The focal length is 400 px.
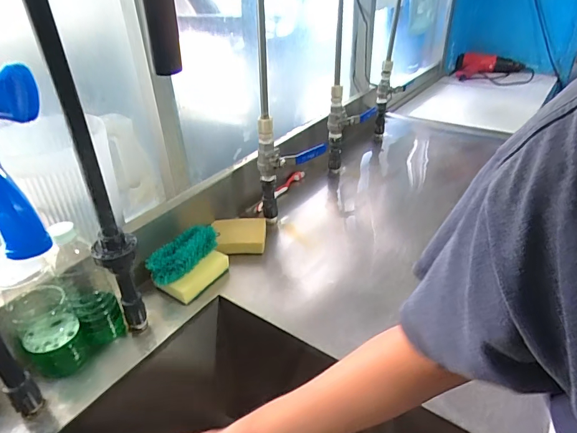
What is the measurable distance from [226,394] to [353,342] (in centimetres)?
34.1

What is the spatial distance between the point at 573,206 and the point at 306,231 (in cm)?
56.2

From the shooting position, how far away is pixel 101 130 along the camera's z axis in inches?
22.54

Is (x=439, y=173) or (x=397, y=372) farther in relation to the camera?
(x=439, y=173)

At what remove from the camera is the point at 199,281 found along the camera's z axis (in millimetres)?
624

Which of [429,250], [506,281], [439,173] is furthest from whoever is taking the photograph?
[439,173]

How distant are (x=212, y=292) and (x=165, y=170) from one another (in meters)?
0.270

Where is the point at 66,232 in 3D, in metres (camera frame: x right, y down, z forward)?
(-0.262, 0.019, 0.474)

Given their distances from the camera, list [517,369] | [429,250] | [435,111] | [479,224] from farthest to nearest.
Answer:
[435,111] → [429,250] → [517,369] → [479,224]

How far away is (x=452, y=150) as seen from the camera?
1011mm

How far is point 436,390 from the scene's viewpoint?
39.6 cm

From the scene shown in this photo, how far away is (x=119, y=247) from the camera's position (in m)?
0.487

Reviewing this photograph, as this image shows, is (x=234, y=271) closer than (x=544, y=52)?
Yes

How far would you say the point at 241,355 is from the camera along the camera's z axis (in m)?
0.700

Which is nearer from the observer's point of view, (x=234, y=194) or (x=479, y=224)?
(x=479, y=224)

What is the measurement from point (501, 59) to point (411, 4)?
1.942ft

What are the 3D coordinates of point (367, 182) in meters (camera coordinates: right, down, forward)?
(0.226, -0.097, 1.151)

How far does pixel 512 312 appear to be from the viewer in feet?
0.784

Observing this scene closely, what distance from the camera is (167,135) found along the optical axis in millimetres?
718

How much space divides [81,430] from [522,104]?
172.1 cm

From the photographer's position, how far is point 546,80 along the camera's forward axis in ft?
5.088

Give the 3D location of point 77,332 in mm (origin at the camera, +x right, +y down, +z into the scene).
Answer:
(-264, 146, 503)

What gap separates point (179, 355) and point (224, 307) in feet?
0.305
